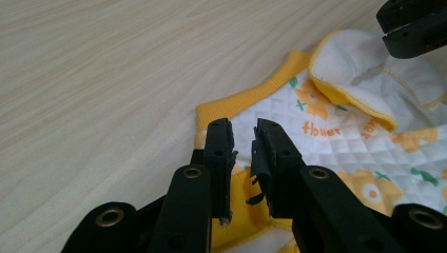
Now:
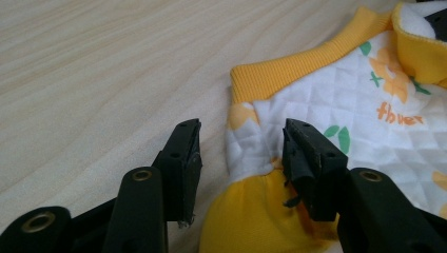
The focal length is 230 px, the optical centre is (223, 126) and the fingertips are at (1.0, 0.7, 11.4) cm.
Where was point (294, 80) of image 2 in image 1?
[241, 110]
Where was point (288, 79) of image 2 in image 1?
[237, 110]
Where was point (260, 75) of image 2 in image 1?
[217, 109]
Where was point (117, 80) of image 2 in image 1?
[110, 121]
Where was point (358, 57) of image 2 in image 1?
[288, 89]
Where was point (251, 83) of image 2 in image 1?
[210, 116]
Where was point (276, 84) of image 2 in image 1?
[229, 115]
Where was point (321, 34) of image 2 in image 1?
[268, 70]
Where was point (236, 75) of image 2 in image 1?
[199, 111]
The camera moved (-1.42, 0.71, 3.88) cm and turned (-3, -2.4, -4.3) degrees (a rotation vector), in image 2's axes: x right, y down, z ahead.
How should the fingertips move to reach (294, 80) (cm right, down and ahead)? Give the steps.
In image 1: (241, 110)
Lens distortion: small
Corrected for the turn = (241, 110) rotated by (3, 2.4, 4.3) degrees = (252, 100)
Disparity in x = 252 - 294 = -42 px
Pixels from centre = 252 - 223 = 29 px
Depth = (focal length · move right - pixels from centre · move ahead) / disparity = (230 · (-1.42) - 29 · 3.88) / (-42) = (-326.6 - 112.52) / (-42) = -439.12 / (-42) = 10.5 cm
Right of the camera = (x - centre x) · depth / focal length = (294 - 223) · 10.5 / 230 = 3.2 cm
Down from the camera = (y - centre y) · depth / focal length = (80 - 126) · 10.5 / 230 = -2.1 cm
From the fingertips = (right, down, depth) - fingertips = (3.2, -2.1, 10.5) - (1.0, 0.7, 11.4) = (2.2, -2.8, -0.9) cm
Would the fingertips close on that exact spot? no
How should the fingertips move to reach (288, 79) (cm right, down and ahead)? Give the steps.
In image 1: (237, 110)
Lens distortion: small
Corrected for the turn = (237, 110) rotated by (3, 2.4, 4.3) degrees = (248, 99)
Disparity in x = 248 - 288 = -40 px
Pixels from centre = 248 - 223 = 25 px
Depth = (focal length · move right - pixels from centre · move ahead) / disparity = (230 · (-1.42) - 25 · 3.88) / (-40) = (-326.6 - 97) / (-40) = -423.6 / (-40) = 10.6 cm
Right of the camera = (x - centre x) · depth / focal length = (288 - 223) · 10.6 / 230 = 3.0 cm
Down from the camera = (y - centre y) · depth / focal length = (79 - 126) · 10.6 / 230 = -2.2 cm
From the fingertips = (right, down, depth) - fingertips = (3.0, -2.2, 10.6) - (1.0, 0.7, 11.4) = (2.0, -2.9, -0.8) cm
Would the fingertips close on that exact spot? no
